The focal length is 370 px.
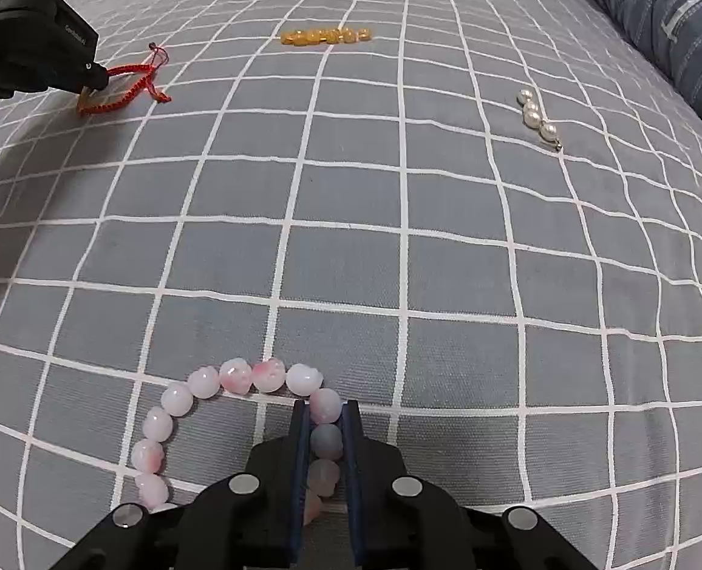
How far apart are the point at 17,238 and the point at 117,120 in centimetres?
9.6

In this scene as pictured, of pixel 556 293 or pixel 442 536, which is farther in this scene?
pixel 556 293

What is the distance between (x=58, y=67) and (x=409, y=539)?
286 millimetres

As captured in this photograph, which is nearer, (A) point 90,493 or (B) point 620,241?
(A) point 90,493

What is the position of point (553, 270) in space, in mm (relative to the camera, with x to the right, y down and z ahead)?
(93, -9, 154)

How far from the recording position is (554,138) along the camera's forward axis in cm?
19.1

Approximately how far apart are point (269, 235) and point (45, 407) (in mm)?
123

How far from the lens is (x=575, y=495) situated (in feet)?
0.36

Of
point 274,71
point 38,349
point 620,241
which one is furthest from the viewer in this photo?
point 274,71

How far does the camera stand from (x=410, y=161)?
0.18 m

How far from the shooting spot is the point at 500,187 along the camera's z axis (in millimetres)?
174

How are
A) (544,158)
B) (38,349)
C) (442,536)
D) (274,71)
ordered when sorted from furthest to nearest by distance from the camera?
(274,71), (544,158), (38,349), (442,536)

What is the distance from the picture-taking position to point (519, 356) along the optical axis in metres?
0.14

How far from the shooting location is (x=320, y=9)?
27.3 cm

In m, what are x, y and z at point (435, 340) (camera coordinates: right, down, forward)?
(0.032, 0.021, 0.137)

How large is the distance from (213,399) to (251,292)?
1.73 inches

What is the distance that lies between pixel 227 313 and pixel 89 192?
4.55 inches

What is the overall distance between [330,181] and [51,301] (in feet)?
0.47

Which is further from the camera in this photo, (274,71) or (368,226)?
(274,71)

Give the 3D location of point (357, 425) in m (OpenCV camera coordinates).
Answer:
(0.002, 0.039, 0.098)

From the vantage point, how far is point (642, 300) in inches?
5.95

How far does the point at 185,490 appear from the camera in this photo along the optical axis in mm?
104

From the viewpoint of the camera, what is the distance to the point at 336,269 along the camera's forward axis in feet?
0.49
